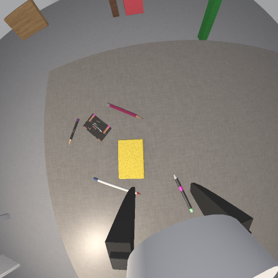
Which is closest to the camera between the pen at pixel (183, 193) and pixel (222, 76)?
The pen at pixel (183, 193)
Estimate, in the real 3D scene, the distance from the pencil at pixel (123, 110) to the card at pixel (96, 127).
3.9 in
What distance separates the card at pixel (96, 127) from the camera?
16.8 in
how far away is pixel (21, 67) from the camera in this shot
62.9 in
Compare the sponge at pixel (131, 158) with pixel (29, 143): which one is closer to the camera?
The sponge at pixel (131, 158)
distance camera the pencil at pixel (123, 110)
16.5 in
Give me the depth of pixel (128, 113).
16.4 in
